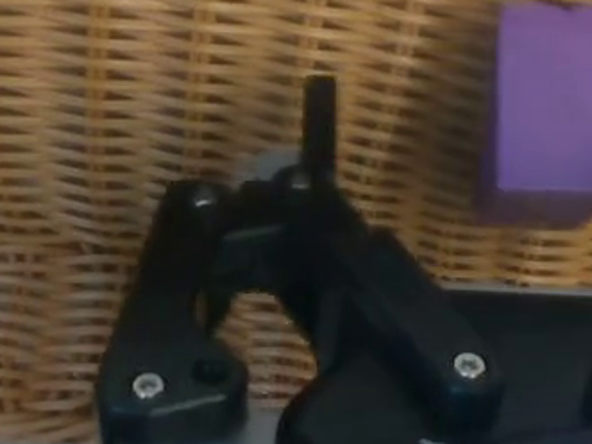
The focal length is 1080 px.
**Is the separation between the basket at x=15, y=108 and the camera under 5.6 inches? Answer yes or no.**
No

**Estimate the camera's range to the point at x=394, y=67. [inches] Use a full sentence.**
Looking through the camera, the point at x=394, y=67 is about 11.1 inches away.

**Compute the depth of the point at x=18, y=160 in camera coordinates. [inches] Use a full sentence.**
The depth of the point at x=18, y=160 is 11.6 inches.

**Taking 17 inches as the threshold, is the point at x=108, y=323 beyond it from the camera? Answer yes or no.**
No

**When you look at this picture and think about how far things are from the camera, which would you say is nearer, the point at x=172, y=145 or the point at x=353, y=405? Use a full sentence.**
Between the point at x=172, y=145 and the point at x=353, y=405, the one more in the foreground is the point at x=353, y=405.

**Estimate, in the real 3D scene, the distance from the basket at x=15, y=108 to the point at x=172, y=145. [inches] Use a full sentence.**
The distance from the basket at x=15, y=108 to the point at x=172, y=145 is 1.6 inches.

